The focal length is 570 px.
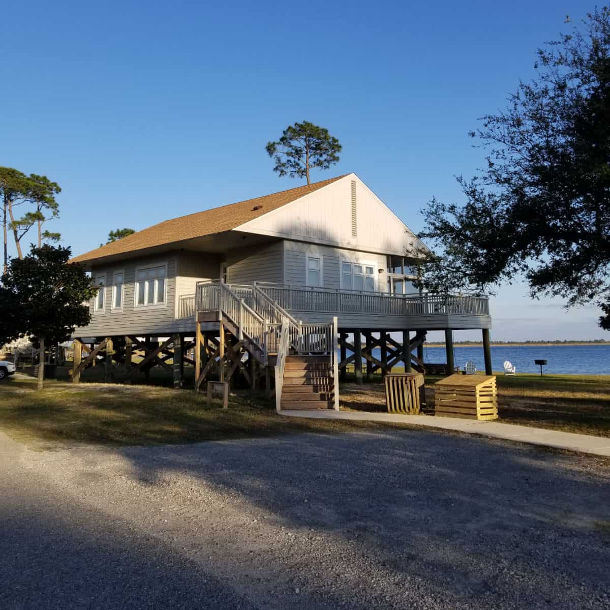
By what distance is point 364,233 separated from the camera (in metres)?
25.2

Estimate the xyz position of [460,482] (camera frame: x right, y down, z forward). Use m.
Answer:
(2.03, 2.32, 7.50)

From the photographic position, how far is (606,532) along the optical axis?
5.47m

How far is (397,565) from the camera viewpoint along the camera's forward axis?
15.5ft

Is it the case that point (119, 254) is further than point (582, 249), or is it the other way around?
point (119, 254)

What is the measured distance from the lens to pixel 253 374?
18328 mm

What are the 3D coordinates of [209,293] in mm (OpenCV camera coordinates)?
(-3316, -413, 19891)

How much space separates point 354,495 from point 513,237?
32.4 feet

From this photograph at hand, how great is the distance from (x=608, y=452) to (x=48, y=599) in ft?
28.3

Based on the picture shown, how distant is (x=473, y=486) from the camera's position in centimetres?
730

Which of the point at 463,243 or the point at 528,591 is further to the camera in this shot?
the point at 463,243

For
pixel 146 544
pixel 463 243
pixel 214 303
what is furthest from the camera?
pixel 214 303

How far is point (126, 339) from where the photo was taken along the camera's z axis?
2669 centimetres

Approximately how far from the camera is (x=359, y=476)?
7906 millimetres

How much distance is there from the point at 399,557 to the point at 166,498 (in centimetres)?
317

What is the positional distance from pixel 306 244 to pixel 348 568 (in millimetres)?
18808

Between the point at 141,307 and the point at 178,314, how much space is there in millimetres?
2862

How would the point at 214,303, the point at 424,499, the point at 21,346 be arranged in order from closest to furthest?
the point at 424,499 → the point at 214,303 → the point at 21,346

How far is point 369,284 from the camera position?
83.8ft

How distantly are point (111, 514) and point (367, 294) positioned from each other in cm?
1814

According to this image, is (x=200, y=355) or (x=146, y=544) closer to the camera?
(x=146, y=544)

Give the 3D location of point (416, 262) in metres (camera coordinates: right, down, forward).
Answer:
(3.87, -1.47, 19.94)

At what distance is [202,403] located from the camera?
16.7 meters
